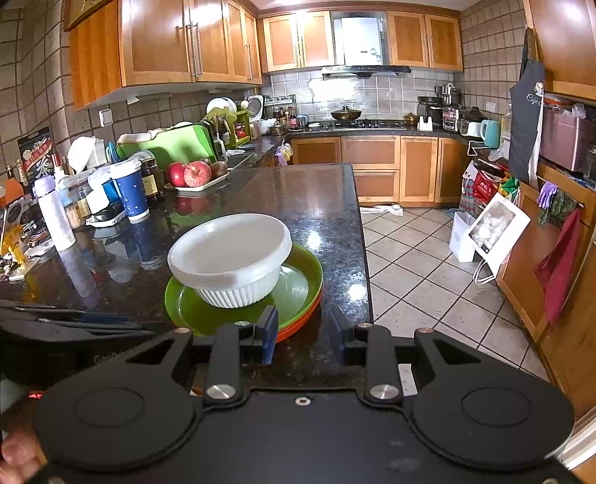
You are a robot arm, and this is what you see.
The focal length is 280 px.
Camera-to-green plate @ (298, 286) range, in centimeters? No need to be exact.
33 centimeters
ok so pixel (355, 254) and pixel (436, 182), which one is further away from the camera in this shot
pixel (436, 182)
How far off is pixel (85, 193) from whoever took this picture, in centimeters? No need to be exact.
61 centimeters
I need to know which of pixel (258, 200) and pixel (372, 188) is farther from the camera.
pixel (372, 188)
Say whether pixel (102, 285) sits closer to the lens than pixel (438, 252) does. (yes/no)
yes
